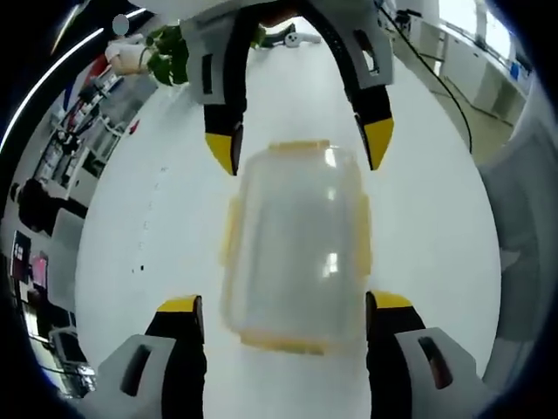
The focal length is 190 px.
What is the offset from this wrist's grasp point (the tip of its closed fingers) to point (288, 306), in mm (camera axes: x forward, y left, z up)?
(57, -7, -54)

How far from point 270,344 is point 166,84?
590 mm

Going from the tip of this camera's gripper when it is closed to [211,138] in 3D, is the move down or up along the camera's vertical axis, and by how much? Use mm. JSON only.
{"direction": "up", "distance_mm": 104}

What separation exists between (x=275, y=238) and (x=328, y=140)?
0.160 meters

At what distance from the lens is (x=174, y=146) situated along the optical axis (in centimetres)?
35.7

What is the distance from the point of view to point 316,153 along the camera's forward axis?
0.828ft

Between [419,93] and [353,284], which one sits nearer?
[353,284]

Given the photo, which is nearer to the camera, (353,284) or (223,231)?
(353,284)

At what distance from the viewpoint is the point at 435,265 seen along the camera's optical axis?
15.5 cm

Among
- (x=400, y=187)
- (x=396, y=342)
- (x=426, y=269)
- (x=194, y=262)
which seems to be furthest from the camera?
(x=194, y=262)

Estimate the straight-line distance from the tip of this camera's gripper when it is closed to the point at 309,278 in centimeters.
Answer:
7.6

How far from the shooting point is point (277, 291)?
19.1cm

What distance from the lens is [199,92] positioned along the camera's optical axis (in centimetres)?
9.7

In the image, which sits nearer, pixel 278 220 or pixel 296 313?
pixel 296 313

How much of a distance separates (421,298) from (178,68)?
27.76 inches

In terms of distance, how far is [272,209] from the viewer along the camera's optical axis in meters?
0.233

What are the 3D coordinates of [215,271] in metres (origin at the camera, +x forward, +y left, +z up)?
(0.216, 0.087, -0.079)

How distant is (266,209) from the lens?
0.235 metres

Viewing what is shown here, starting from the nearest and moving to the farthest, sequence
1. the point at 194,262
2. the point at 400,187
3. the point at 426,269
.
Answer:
1. the point at 426,269
2. the point at 400,187
3. the point at 194,262

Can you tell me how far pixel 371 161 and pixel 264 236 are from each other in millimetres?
148

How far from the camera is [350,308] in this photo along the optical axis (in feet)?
0.545

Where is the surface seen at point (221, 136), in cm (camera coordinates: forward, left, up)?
(12.2, 4.6, 5.3)

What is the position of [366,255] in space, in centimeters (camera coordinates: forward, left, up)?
(18.5, -9.1, -4.9)

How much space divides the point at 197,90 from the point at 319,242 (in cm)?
18.6

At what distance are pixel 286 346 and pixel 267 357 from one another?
0.028 meters

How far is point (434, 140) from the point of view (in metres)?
0.214

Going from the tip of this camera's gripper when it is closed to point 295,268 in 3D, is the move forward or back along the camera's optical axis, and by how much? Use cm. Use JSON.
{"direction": "forward", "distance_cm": 7.3}
